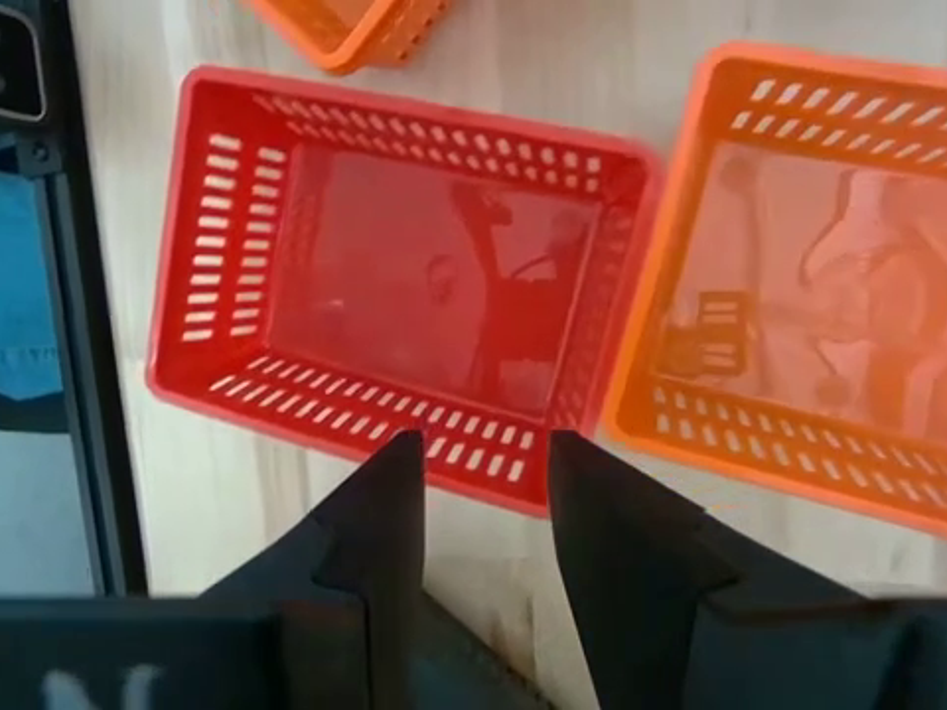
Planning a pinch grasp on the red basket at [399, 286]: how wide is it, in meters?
0.151 meters

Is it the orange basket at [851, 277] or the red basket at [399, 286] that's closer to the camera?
It's the orange basket.

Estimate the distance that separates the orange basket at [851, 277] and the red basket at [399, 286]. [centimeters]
About 16.1 centimeters.

